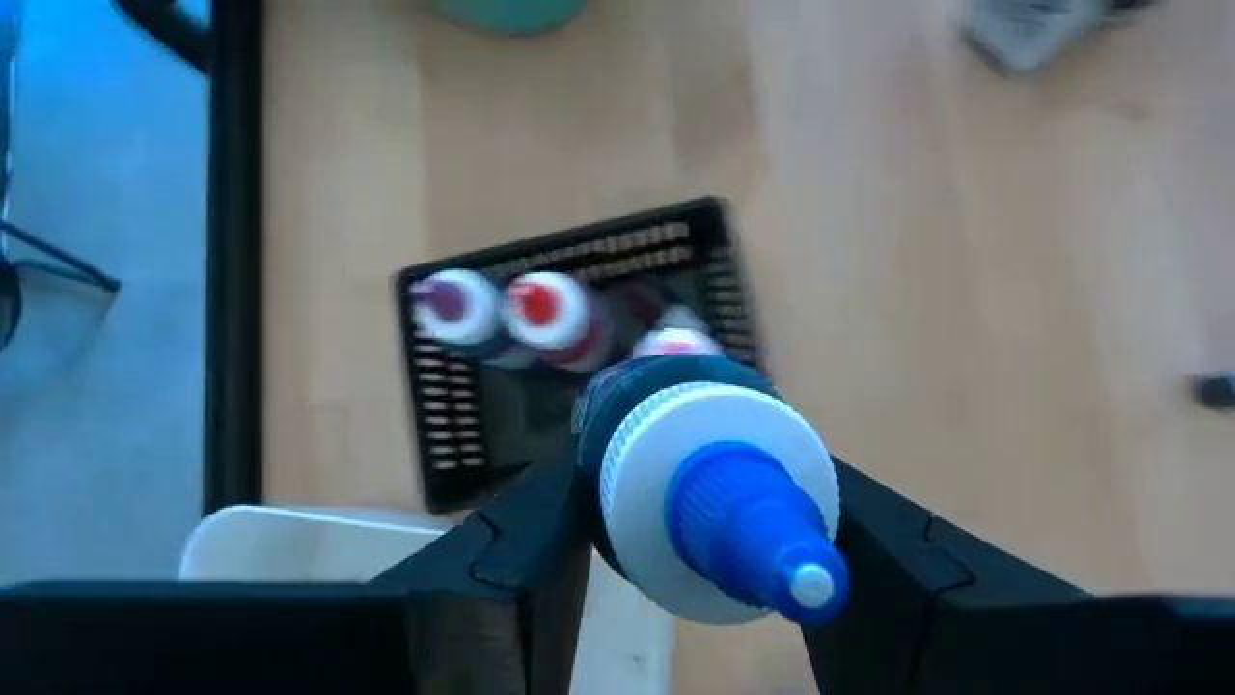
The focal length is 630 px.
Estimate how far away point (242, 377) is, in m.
0.333
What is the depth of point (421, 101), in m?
0.360
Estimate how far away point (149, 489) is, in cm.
124.0
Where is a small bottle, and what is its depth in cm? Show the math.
Position in the image: (456, 298)
Opposite edges: (439, 343), (499, 309)
Size in pixels = √((499 − 439)² + (343 − 309)²) = 69 px
Physical size ≈ 2.6 cm
Depth = focal length × physical size / size in pixels = 630 × 2.6 / 69 = 23.7 cm
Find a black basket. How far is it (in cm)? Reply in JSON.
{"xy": [666, 242], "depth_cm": 29.3}
